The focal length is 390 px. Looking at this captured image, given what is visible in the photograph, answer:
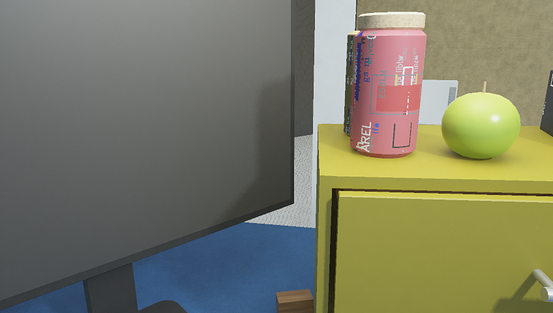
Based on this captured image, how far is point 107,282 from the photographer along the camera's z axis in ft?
1.607

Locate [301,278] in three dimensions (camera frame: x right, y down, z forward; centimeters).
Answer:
(4.5, 22.1, 71.2)

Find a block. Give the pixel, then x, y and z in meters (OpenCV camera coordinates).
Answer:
(295,302), at (0.028, 0.223, 0.602)

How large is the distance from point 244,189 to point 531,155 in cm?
36.6

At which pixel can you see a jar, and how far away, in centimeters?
(387, 83), 36.1 centimeters

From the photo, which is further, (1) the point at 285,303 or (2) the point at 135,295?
(1) the point at 285,303

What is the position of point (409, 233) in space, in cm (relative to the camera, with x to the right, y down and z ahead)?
(11.2, 6.5, 33.3)

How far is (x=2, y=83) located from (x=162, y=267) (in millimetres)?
475

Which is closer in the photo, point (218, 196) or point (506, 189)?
point (506, 189)

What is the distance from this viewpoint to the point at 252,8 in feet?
1.753

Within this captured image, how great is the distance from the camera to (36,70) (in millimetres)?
385

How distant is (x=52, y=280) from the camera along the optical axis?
1.430 feet

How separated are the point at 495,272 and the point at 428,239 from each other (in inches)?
2.55

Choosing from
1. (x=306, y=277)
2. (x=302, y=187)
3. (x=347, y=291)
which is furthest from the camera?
(x=302, y=187)

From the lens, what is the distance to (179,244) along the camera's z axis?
536mm

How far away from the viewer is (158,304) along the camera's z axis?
2.067ft

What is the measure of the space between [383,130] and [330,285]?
7.07 inches

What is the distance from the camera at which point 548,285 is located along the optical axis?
1.018ft

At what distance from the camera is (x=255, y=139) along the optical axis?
1.919 feet
